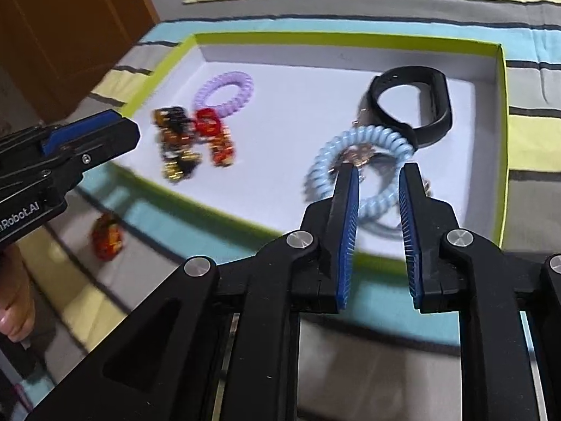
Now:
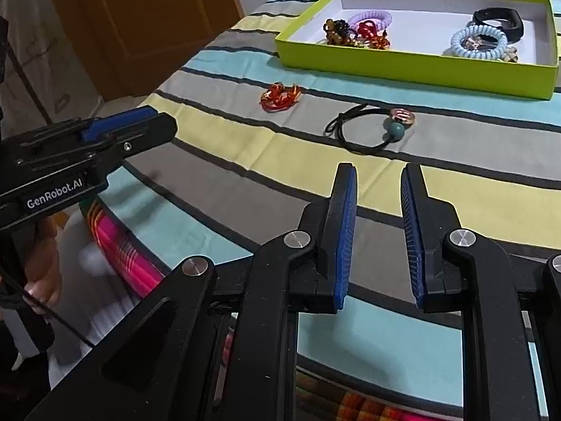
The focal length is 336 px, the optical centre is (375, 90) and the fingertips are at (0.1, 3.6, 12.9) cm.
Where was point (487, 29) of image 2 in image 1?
[381, 136]
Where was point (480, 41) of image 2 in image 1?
[368, 156]
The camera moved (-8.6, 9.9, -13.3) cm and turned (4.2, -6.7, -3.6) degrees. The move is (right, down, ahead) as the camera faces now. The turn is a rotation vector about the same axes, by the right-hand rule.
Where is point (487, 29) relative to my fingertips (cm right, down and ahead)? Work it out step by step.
In image 1: (381, 136)
Lens distortion: small
With the camera's turn undone = (381, 136) rotated by (-4.2, 6.7, 3.6) degrees = (417, 163)
Parallax in y = 163 - 29 = 134 px
Pixels from centre = 163 - 90 = 73 px
Depth = (focal length × move down - pixels from centre × move ahead) / parallax = (336 × 9.9 - 73 × (-13.3)) / 134 = (3326.4 - (-970.9)) / 134 = 4297.3 / 134 = 32.1 cm
Right of the camera ≈ 11.2 cm
Down from the camera ≈ -6.1 cm
From the fingertips = (right, down, depth) - fingertips = (11.2, -6.1, 32.1) - (0.1, 3.6, 12.9) = (11.1, -9.7, 19.2) cm
If I closed now, would that point be between the fingertips? no
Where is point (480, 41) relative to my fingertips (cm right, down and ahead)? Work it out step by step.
In image 1: (368, 156)
Lens distortion: small
With the camera's turn undone = (368, 156) rotated by (-4.2, 6.7, 3.6) degrees = (403, 183)
Parallax in y = 183 - 41 = 142 px
Pixels from centre = 183 - 90 = 93 px
Depth = (focal length × move down - pixels from centre × move ahead) / parallax = (336 × 9.9 - 93 × (-13.3)) / 142 = (3326.4 - (-1236.9)) / 142 = 4563.3 / 142 = 32.1 cm
Right of the camera ≈ 10.5 cm
Down from the camera ≈ -4.9 cm
From the fingertips = (right, down, depth) - fingertips = (10.5, -4.9, 32.1) - (0.1, 3.6, 12.9) = (10.4, -8.5, 19.2) cm
If I closed now, would that point be between the fingertips? no
